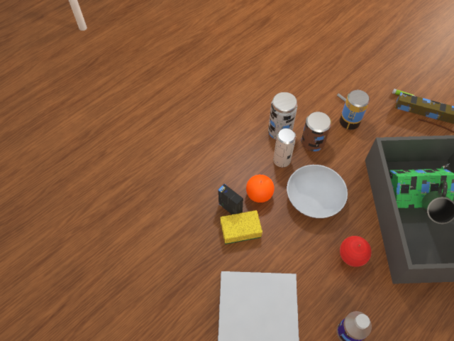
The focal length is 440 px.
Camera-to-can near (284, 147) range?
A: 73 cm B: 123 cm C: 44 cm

B

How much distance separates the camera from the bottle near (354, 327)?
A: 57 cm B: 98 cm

B

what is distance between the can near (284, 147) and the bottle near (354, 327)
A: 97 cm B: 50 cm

B

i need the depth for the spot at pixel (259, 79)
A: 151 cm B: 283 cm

A

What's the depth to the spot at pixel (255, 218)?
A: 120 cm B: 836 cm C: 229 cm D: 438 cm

A

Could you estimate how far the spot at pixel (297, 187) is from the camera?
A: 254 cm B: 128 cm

B

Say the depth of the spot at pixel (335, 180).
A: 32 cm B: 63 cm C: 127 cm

C

